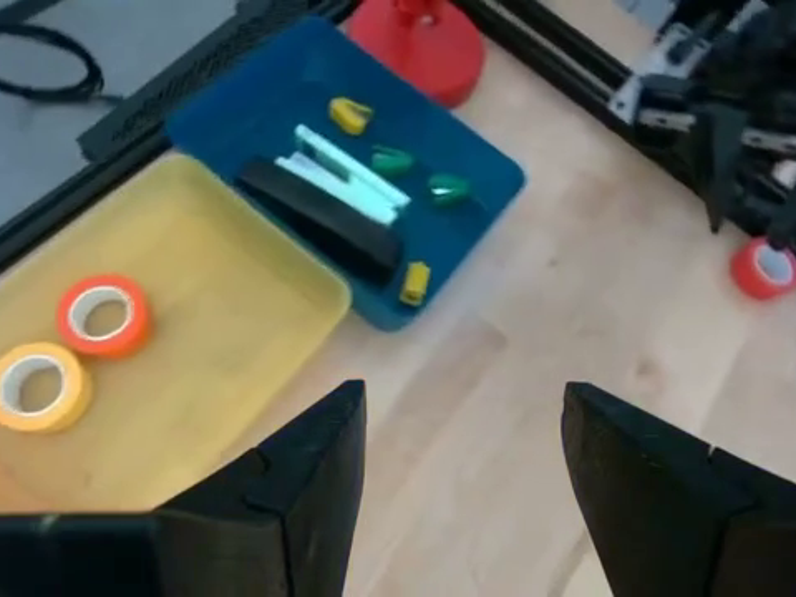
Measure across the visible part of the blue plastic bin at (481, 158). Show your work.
True size ≈ 25.8 cm
Opposite edges: (242, 61), (461, 261)
Size in pixels = √((461 - 242)² + (261 - 61)²) = 297 px
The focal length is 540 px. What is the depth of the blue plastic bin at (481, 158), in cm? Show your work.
Distance = focal length × true size / size in pixels = 540 × 25.8 / 297 = 46.9 cm
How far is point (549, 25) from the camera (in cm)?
61.5
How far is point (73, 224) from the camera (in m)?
0.434
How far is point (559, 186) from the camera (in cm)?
55.7
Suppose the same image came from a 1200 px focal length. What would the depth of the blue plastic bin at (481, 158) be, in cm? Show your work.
Distance = focal length × true size / size in pixels = 1200 × 25.8 / 297 = 104.2 cm
